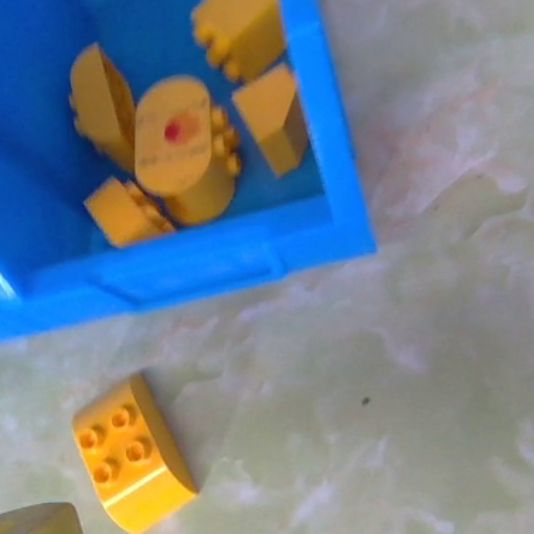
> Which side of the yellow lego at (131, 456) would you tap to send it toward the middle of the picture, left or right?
left
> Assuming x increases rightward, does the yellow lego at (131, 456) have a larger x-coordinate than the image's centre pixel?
no
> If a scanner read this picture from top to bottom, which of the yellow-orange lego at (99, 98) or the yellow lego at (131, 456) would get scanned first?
the yellow-orange lego
